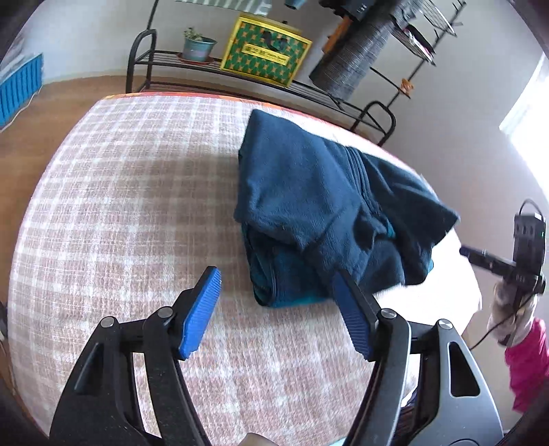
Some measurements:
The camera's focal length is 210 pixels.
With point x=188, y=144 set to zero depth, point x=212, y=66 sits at 17 inches.
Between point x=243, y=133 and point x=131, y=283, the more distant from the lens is point x=243, y=133.
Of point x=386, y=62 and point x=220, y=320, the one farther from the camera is point x=386, y=62.
